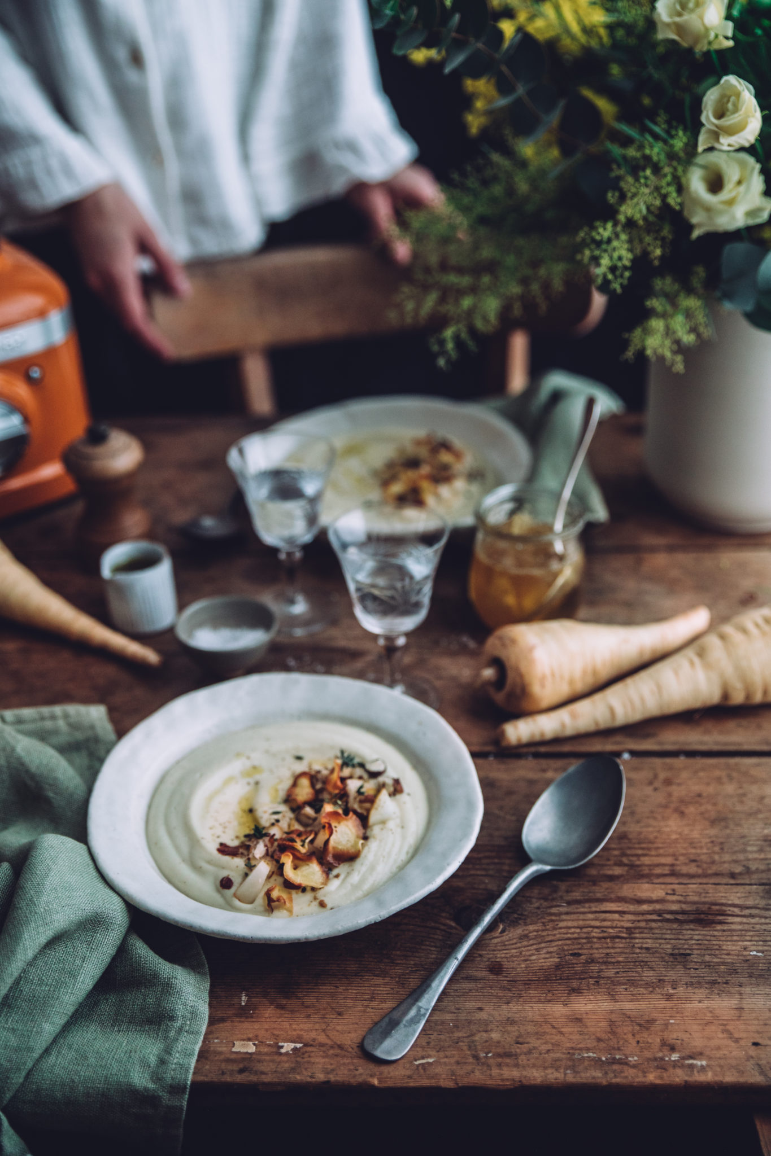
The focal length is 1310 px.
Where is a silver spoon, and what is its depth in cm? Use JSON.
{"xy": [549, 850], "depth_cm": 70.0}
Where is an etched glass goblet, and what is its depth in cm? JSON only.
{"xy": [287, 513], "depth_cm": 87.8}
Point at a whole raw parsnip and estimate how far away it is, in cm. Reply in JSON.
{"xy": [575, 657], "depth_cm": 80.4}
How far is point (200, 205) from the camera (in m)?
1.298
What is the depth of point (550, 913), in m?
0.674
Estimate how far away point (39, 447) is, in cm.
100.9
